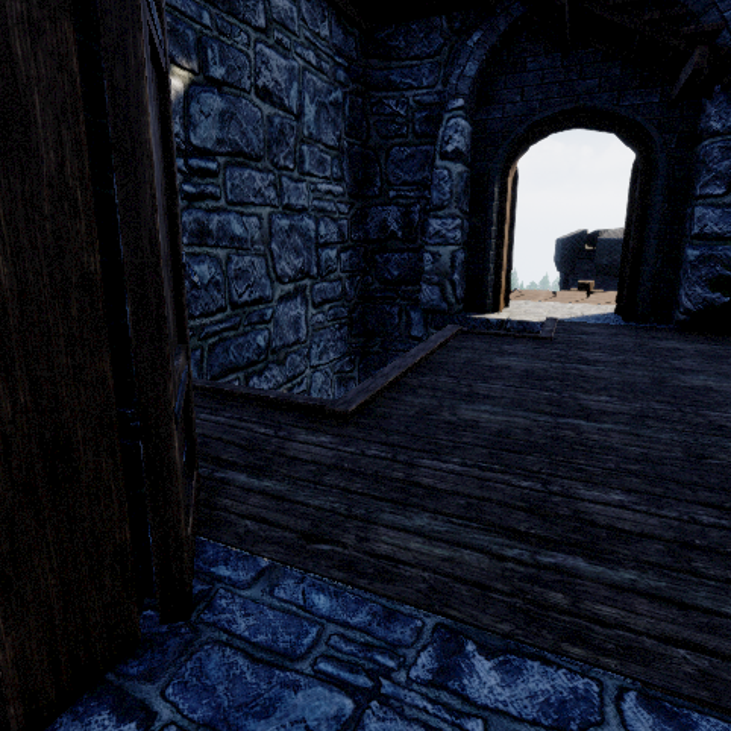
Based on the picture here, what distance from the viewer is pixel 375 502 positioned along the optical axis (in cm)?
219

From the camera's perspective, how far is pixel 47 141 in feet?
3.29

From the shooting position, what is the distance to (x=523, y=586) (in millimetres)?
1697

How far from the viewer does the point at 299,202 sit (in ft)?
19.4

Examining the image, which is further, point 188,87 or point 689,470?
point 188,87

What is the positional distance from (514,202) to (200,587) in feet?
24.1

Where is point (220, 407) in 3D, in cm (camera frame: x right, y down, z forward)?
(-100, 28, 330)

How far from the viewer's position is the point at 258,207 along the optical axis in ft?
17.0

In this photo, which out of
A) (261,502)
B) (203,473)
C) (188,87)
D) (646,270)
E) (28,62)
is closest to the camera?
(28,62)

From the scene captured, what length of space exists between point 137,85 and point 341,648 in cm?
160

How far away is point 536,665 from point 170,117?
215cm

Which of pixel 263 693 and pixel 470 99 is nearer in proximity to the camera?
pixel 263 693

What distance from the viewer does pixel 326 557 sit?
1818mm

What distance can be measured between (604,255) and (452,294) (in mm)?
20197

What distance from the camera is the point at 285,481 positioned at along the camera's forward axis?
92.7 inches

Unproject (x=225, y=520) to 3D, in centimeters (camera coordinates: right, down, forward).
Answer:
(-59, 64, 203)

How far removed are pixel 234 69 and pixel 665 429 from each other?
4.76 m

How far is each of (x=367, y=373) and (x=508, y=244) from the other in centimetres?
306

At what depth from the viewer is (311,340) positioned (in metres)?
6.61

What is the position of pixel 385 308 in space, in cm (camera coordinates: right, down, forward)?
(31, -94, 783)

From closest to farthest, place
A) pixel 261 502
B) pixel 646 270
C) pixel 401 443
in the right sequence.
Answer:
1. pixel 261 502
2. pixel 401 443
3. pixel 646 270

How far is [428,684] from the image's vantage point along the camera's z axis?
1.34 meters

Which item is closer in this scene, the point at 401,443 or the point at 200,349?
the point at 401,443
